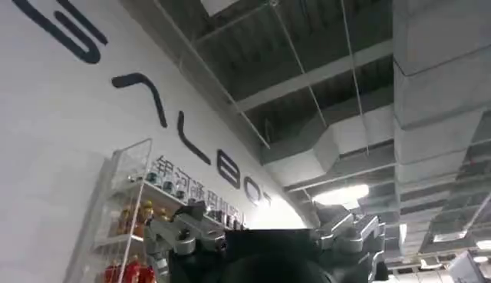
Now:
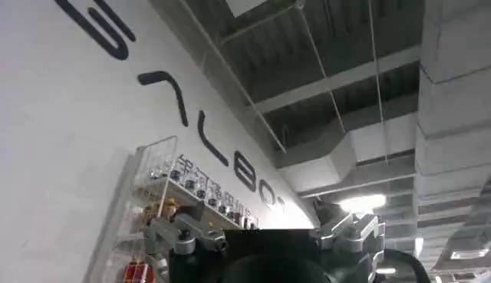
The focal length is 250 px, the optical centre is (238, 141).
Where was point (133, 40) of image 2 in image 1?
[105, 43]
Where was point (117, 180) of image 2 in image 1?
[93, 185]
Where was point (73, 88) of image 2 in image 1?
[41, 94]
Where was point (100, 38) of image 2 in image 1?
[69, 42]
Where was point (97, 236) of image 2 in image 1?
[73, 242]
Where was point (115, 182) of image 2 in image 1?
[91, 187]
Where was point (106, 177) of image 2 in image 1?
[80, 182]
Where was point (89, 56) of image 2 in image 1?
[57, 61]
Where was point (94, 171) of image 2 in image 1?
[68, 177]
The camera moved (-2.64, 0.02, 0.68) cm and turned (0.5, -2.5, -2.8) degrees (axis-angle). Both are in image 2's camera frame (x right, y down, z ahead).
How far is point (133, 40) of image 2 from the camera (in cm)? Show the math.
Match in image 1: (105, 43)
Lens distortion: small
Corrected for the turn = (105, 43) rotated by (-0.5, 2.5, 2.8) degrees = (124, 42)
Parallax in x = 124 − 133 = -9 px, too small to triangulate
Estimated depth ≈ 60.2 cm
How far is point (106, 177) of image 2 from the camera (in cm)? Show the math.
Match in image 1: (80, 182)
Lens distortion: small
Corrected for the turn = (80, 182) rotated by (-0.5, 2.5, 2.8) degrees = (93, 176)
Parallax in x = 93 − 106 = -13 px
Pixels from centre = 93 − 238 = -145 px
Depth = (focal length × move right − pixels from centre × move ahead) / parallax = (250 × (-2.64) − (-145) × 0.68) / (-13) = (-660 − (-98.6)) / (-13) = -561.4 / (-13) = 43.2 cm
